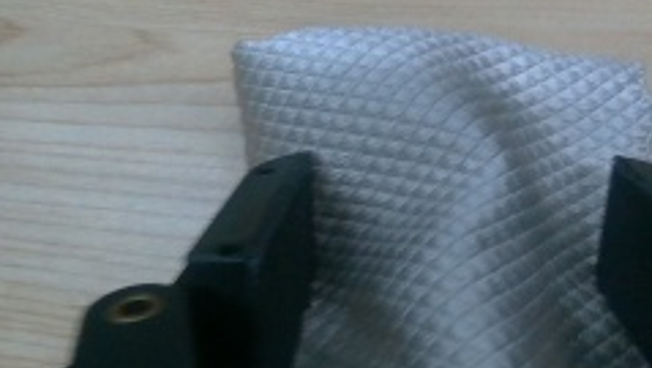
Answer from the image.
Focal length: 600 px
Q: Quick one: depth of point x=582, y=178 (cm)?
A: 9.5 cm
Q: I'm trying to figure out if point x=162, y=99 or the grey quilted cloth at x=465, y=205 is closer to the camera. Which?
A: the grey quilted cloth at x=465, y=205
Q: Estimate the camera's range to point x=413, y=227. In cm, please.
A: 9.1 cm
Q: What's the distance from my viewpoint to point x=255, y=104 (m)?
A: 0.104 m
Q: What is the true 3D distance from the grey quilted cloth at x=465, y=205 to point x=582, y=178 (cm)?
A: 2.3 cm
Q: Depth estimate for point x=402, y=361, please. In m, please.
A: 0.082 m
